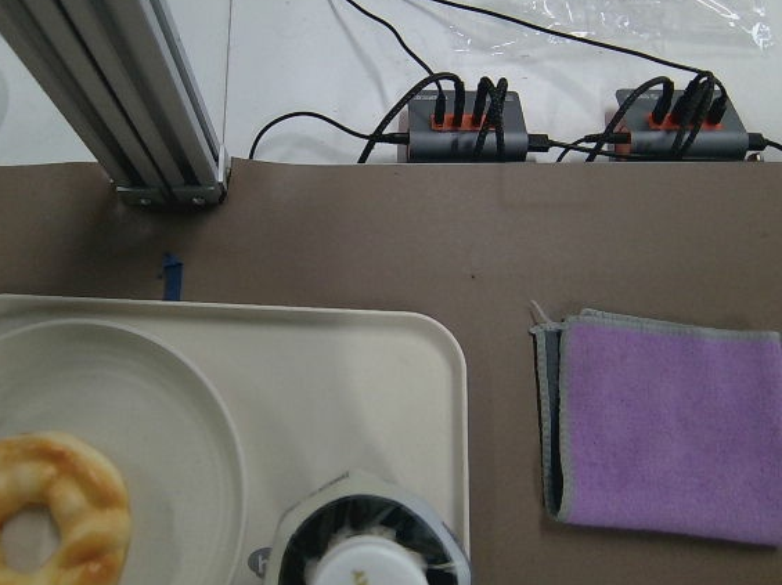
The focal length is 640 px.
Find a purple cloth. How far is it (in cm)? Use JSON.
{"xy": [669, 423], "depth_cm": 35.4}
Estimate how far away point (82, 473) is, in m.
0.329
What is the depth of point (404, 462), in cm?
36.0
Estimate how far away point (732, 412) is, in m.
0.355
